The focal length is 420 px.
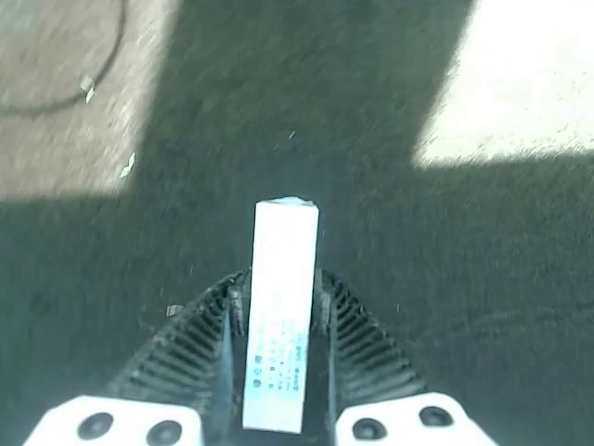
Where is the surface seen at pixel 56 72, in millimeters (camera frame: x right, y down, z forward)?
(-125, -74, 206)

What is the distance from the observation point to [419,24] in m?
0.198

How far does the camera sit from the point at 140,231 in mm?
209

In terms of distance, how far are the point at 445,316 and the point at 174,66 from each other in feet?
0.592

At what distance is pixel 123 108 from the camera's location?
20.5 cm

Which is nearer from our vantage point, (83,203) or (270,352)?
(270,352)

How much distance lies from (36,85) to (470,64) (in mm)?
211

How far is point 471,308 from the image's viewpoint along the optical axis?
8.23 inches

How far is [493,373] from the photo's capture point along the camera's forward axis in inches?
8.35

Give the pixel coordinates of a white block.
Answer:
(284,250)

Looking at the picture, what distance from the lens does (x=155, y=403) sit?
0.270ft

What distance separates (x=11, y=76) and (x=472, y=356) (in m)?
0.269

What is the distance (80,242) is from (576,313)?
0.249 m

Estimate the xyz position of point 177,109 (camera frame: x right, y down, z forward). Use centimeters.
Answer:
(-6.4, -5.6, 20.4)

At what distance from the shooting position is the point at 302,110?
0.667 ft

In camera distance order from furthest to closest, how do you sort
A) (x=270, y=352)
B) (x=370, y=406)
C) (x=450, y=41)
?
(x=450, y=41)
(x=270, y=352)
(x=370, y=406)

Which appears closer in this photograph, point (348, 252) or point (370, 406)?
point (370, 406)

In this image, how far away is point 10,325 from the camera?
0.215 metres
